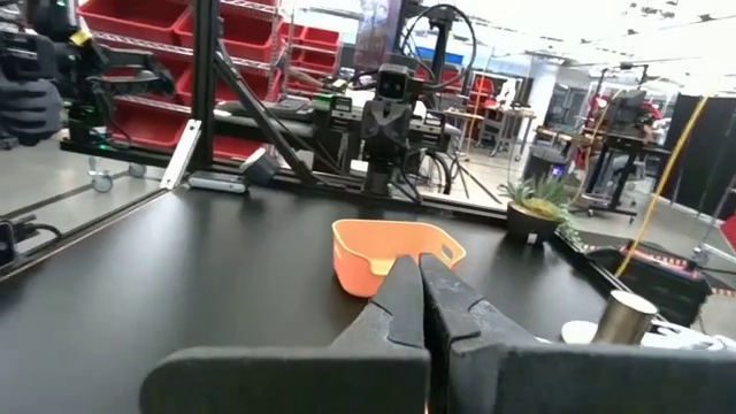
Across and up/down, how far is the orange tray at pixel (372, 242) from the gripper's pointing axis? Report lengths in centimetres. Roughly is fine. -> left 1; down 17
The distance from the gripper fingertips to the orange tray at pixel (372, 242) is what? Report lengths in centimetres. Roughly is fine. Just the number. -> 41
